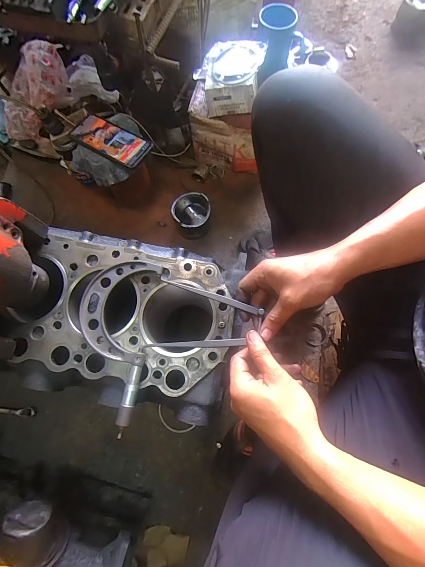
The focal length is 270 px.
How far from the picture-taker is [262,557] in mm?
235

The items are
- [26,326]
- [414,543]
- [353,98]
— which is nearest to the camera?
[414,543]

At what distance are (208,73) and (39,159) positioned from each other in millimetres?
562

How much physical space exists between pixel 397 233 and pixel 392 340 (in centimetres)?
13.3

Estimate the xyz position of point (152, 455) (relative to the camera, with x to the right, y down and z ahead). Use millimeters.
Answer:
(-129, 371, 590)

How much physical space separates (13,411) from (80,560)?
1.079ft

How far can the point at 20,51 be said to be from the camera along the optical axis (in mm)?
705

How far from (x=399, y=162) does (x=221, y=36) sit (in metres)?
0.840

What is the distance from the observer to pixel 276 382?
0.899 feet

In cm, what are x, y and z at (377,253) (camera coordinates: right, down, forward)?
(18.1, -3.3, 29.9)

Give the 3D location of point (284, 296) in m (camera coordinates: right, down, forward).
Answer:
(0.082, 0.015, 0.311)

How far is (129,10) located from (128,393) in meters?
0.624

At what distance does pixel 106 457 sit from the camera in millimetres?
589

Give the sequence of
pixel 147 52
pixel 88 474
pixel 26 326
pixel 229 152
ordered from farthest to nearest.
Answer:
pixel 229 152
pixel 88 474
pixel 147 52
pixel 26 326

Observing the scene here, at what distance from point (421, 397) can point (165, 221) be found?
2.089ft

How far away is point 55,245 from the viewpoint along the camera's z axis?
0.397 meters

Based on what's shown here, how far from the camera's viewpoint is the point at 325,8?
0.970 meters

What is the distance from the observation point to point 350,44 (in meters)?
0.902

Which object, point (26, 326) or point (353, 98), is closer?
point (353, 98)

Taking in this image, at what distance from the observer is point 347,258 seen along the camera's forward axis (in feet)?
0.983

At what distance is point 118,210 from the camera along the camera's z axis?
753mm

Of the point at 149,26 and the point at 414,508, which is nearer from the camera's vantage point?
the point at 414,508

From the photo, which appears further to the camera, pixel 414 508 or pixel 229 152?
pixel 229 152
